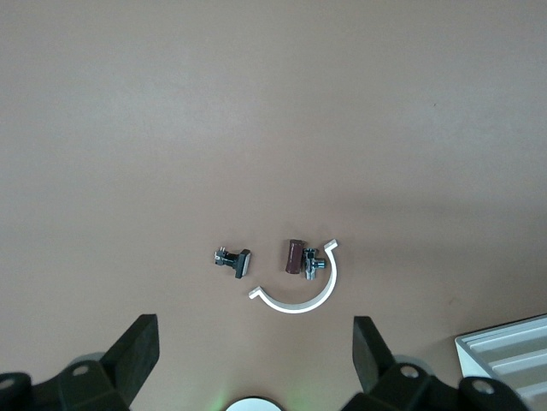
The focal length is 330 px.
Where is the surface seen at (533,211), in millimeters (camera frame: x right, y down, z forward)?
(492, 5, 627)

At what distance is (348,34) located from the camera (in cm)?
57.2

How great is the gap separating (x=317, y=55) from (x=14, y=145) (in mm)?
583

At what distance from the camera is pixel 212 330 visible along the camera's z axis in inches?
26.70

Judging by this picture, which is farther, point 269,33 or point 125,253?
point 125,253

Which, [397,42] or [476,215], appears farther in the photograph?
[476,215]

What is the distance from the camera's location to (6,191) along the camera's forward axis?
0.629 meters

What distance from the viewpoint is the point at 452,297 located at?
2.168ft

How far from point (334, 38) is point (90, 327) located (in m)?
0.735

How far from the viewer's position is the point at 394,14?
0.566 meters

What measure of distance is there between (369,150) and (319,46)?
0.203 metres

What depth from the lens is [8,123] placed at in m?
0.606

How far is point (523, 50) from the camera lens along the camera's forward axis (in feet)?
1.884

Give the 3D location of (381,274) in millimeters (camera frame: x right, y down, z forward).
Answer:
(208, 129, 653)

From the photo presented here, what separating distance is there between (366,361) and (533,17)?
2.328 ft

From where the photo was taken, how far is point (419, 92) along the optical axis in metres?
0.589

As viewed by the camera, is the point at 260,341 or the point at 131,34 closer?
the point at 131,34

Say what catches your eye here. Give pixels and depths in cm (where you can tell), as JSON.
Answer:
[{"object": "brown clip", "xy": [296, 256], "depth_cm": 62.4}, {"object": "white C-shaped ring", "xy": [296, 309]}, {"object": "black clip", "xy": [233, 259], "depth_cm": 63.3}]
